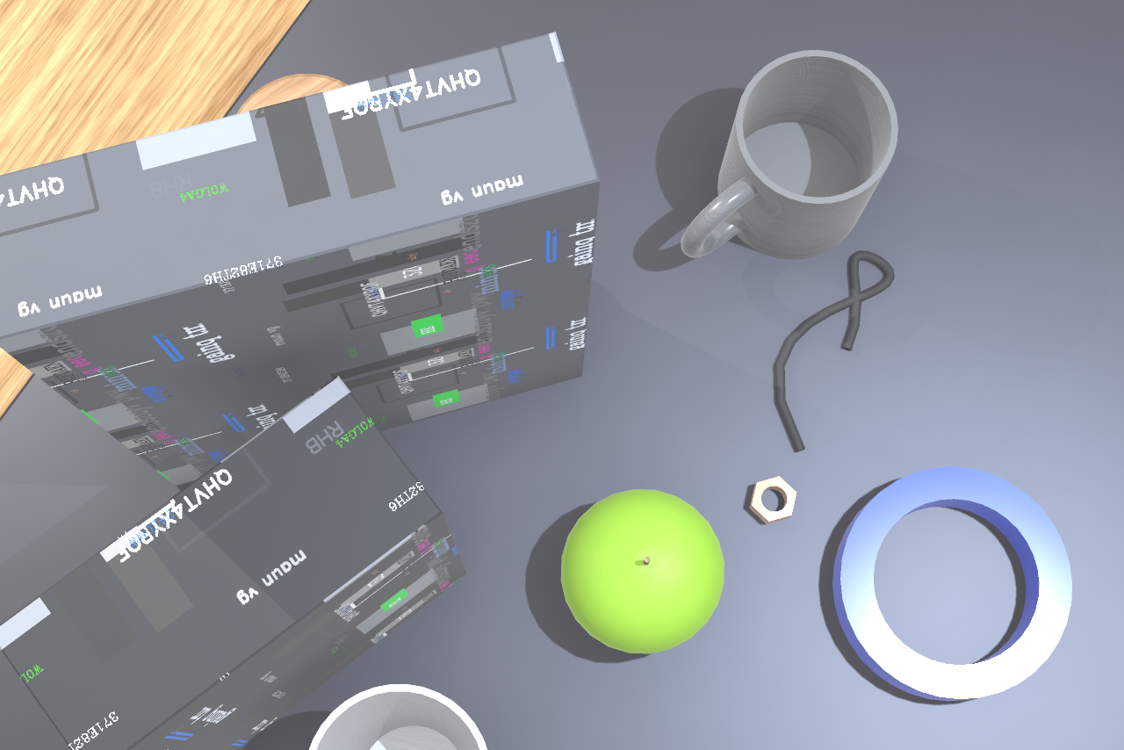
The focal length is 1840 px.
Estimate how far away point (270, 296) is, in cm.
62.0
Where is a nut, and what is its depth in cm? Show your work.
Position in the image: (780, 487)
Opposite edges: (755, 484), (789, 515)
Apparent size = √((789 - 755)² + (515 - 484)²) = 46 px
Physical size ≈ 2.2 cm
Distance = focal length · physical size / apparent size = 1840 · 2.2 / 46 = 88.0 cm
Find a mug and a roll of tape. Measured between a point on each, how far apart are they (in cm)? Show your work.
Mug: pixel (805, 151), depth ≈ 90.9 cm
Roll of tape: pixel (1031, 551), depth ≈ 84.9 cm
Gap across the image ≈ 21.4 cm
Depth gap = 90.9 - 84.9 = 6.0 cm
Total distance = √(gap across the image² + depth gap²) = √(21.4² + 6.0²) = 22.2 cm
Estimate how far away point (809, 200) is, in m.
0.814
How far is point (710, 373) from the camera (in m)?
0.889
